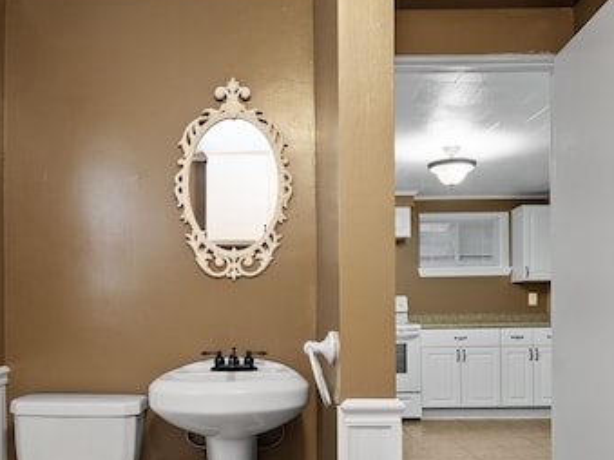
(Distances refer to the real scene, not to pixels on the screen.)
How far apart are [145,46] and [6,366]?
1317 millimetres

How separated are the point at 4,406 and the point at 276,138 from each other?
142 centimetres

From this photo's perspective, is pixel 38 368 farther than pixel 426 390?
No

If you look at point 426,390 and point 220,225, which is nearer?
point 220,225

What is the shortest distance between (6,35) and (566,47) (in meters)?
2.05

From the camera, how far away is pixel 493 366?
5.61 metres

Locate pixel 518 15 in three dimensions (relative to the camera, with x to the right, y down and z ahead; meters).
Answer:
(0.81, -0.82, 2.38)

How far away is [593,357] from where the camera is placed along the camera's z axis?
74.7 inches

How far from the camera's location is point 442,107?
3.58 m

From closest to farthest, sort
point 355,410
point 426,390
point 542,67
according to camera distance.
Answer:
1. point 355,410
2. point 542,67
3. point 426,390

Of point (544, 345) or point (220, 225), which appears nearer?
point (220, 225)

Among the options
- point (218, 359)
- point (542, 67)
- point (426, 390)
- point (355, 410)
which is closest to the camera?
point (355, 410)

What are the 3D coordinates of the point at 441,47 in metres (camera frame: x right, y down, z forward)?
(0.51, -0.70, 2.35)

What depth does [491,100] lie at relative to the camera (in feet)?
11.4

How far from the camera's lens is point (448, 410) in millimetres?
5586

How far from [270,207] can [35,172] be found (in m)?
0.90

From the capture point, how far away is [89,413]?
6.10 ft

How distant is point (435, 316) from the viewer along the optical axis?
20.3ft

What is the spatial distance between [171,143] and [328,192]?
0.83m

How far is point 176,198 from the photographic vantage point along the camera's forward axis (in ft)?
7.16

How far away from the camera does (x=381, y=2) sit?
1.38 m

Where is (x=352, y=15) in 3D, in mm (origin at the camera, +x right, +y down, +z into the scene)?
(99, -487, 1375)

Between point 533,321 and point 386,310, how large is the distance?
16.9ft
